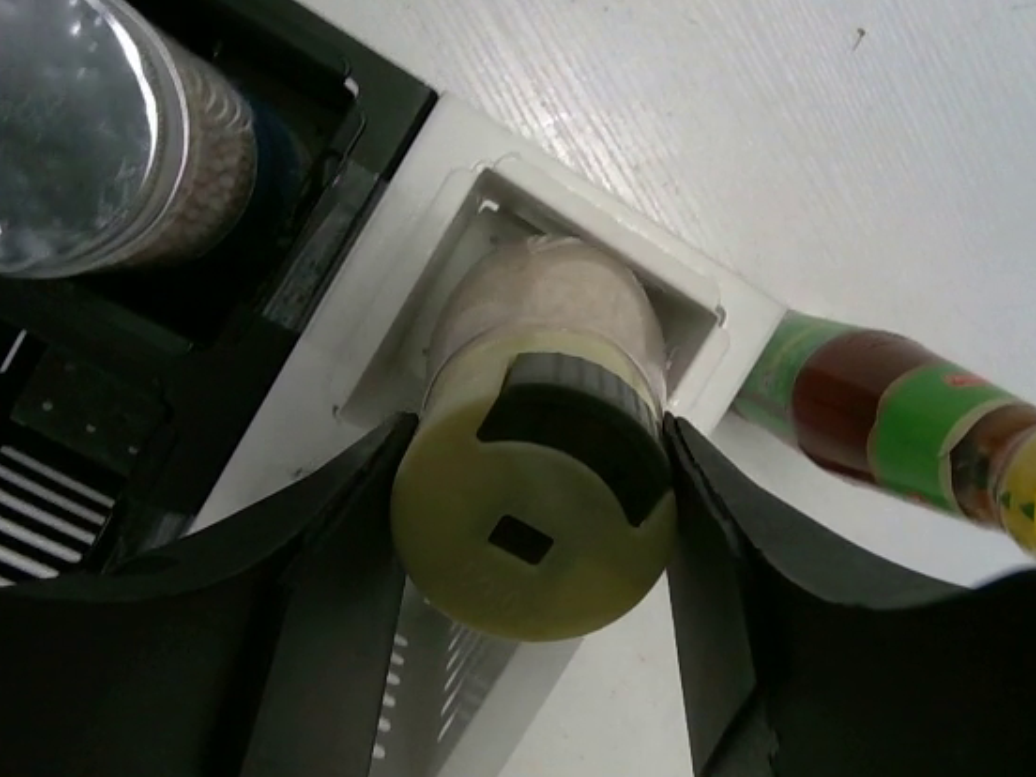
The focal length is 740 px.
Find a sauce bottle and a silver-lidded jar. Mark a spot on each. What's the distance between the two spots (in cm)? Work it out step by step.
Sauce bottle: at (886, 413), depth ~ 20.6 cm
Silver-lidded jar: at (111, 139), depth ~ 13.2 cm
Gap across the image ~ 18.1 cm
Depth gap = 20.6 - 13.2 = 7.4 cm
Total distance = sqrt(gap across the image**2 + depth gap**2) = sqrt(18.1**2 + 7.4**2) = 19.6 cm
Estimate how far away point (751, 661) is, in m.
0.076
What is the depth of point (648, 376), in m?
0.153
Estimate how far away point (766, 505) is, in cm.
9.7
